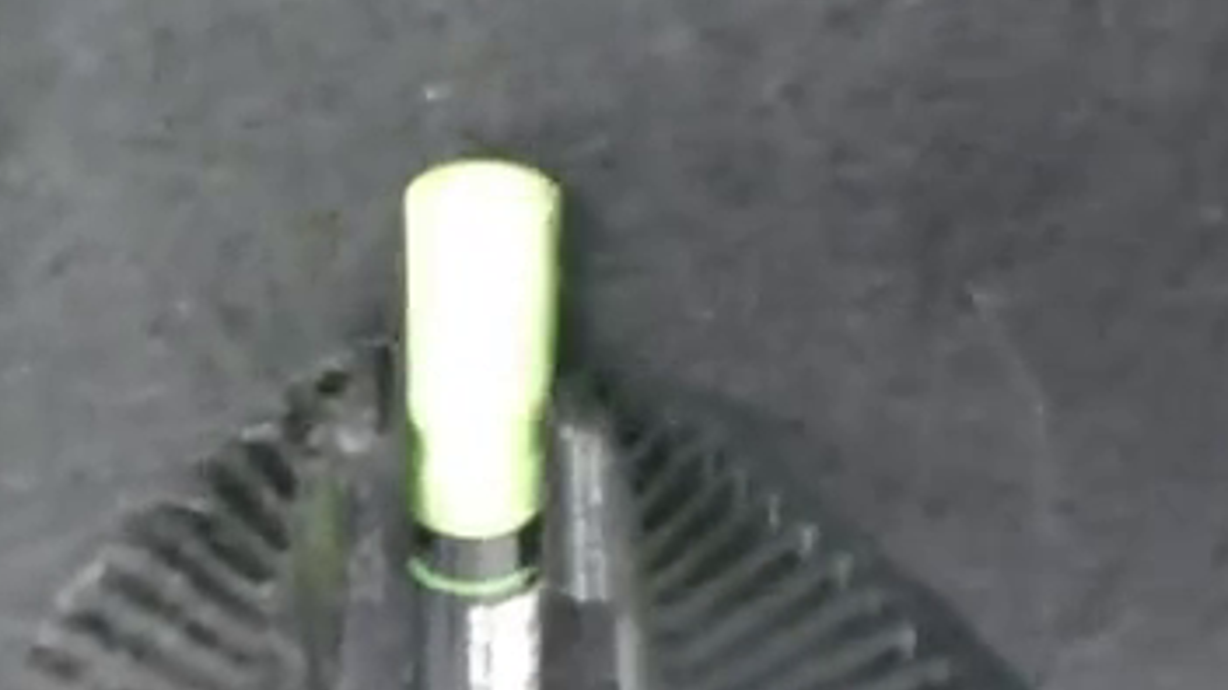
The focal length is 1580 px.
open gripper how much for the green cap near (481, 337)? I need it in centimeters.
1.1 centimeters
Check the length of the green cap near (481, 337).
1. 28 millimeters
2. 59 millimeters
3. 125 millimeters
1
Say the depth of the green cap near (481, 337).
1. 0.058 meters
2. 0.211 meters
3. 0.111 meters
3
